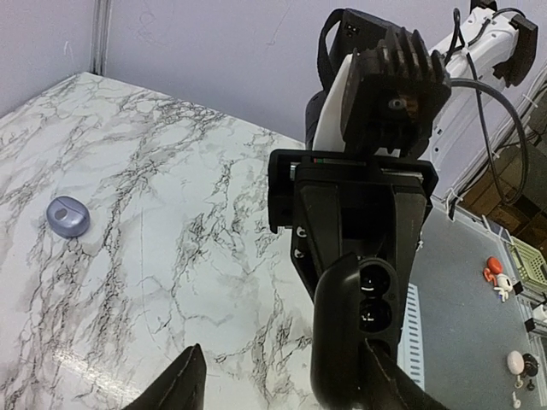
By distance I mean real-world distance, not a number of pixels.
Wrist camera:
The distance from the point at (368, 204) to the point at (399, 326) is 68 millimetres.
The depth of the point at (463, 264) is 535 millimetres.
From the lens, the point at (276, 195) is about 165 millimetres away.
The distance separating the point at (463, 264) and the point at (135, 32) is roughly 942 millimetres.
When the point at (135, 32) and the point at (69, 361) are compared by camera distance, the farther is the point at (135, 32).
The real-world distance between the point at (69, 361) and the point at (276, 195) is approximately 264 millimetres.
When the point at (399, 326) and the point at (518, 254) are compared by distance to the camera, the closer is the point at (399, 326).
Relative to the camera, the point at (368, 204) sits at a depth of 152 millimetres.
